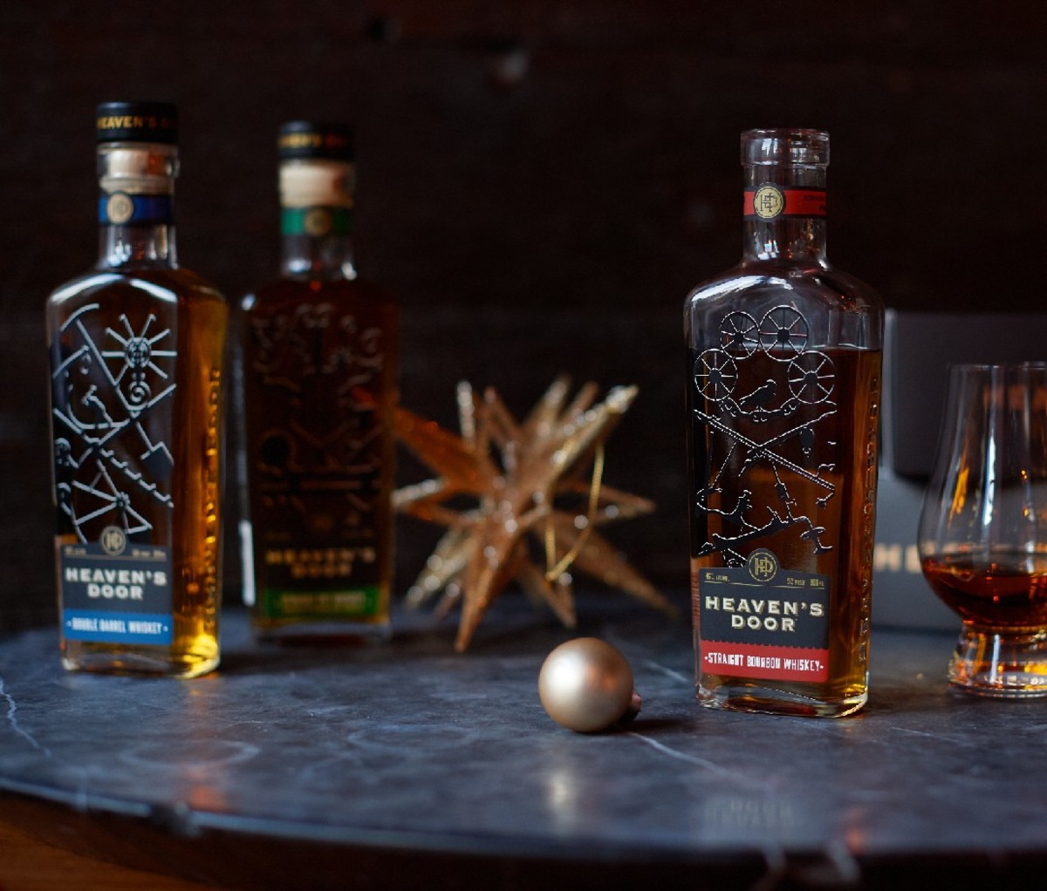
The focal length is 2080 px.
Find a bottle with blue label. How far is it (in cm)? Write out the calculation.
Pixel: (138, 424)
Opposite edges: (134, 105), (138, 670)
Size in pixels = √((138 - 134)² + (670 - 105)²) = 565 px
Real size ≈ 24.2 cm
Distance = focal length × real size / size in pixels = 2080 × 24.2 / 565 = 89.1 cm
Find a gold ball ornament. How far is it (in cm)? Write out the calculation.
Pixel: (587, 686)
Opposite edges: (545, 660), (635, 716)
Size in pixels = √((635 - 545)² + (716 - 660)²) = 106 px
Real size ≈ 4.0 cm
Distance = focal length × real size / size in pixels = 2080 × 4.0 / 106 = 78.5 cm
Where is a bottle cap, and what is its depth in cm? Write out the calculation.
Pixel: (137, 122)
Opposite edges: (95, 121), (177, 124)
Size in pixels = √((177 - 95)² + (124 - 121)²) = 82 px
Real size ≈ 3.4 cm
Distance = focal length × real size / size in pixels = 2080 × 3.4 / 82 = 86.2 cm
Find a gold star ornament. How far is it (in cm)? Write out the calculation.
Pixel: (519, 503)
Opposite edges: (440, 612), (613, 388)
Size in pixels = √((613 - 440)² + (612 - 388)²) = 283 px
Real size ≈ 13.6 cm
Distance = focal length × real size / size in pixels = 2080 × 13.6 / 283 = 100.0 cm
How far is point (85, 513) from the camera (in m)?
0.900
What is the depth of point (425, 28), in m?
1.096
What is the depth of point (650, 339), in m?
1.122
